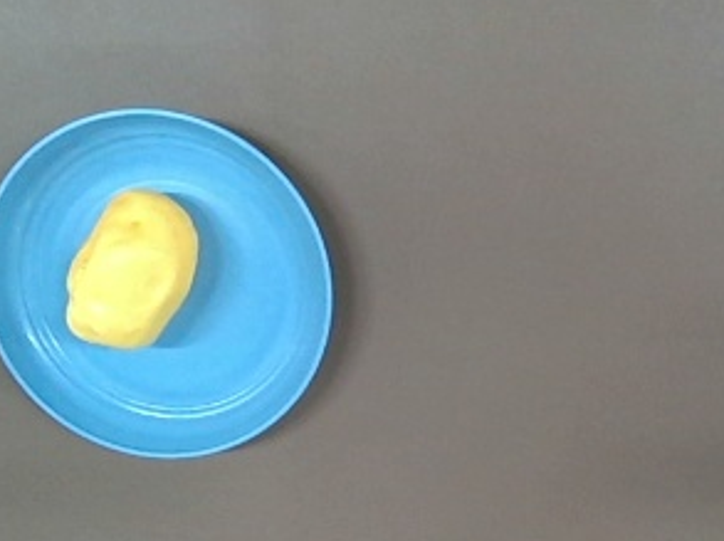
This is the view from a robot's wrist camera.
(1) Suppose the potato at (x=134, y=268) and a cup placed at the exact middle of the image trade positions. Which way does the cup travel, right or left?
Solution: left
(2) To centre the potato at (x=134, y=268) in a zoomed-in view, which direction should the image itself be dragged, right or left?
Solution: right
